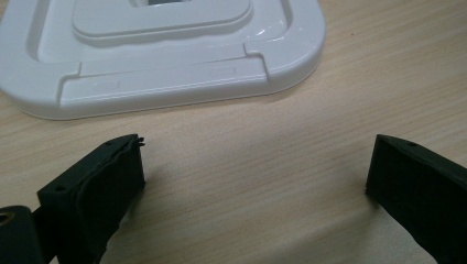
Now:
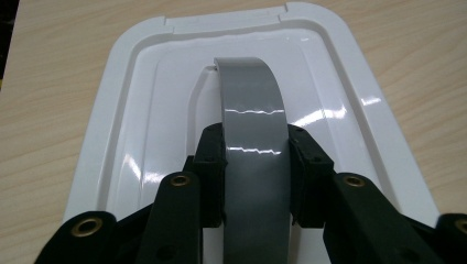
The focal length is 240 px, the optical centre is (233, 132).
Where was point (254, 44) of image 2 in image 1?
out of view
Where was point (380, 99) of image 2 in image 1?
out of view
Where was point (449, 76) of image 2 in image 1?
out of view
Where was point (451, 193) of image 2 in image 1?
out of view
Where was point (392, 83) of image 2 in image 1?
out of view
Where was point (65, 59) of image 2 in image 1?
out of view
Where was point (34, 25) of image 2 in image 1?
out of view
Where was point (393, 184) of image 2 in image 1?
out of view
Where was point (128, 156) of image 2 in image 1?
out of view
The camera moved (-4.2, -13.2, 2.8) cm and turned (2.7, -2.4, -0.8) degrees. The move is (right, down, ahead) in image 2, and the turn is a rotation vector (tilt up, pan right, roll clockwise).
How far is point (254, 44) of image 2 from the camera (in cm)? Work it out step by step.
Match in image 1: out of view, so can't triangulate
Depth by eye ≈ 19.0 cm
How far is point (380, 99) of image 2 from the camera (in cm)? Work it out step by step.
Match in image 1: out of view, so can't triangulate
Depth by eye ≈ 15.8 cm
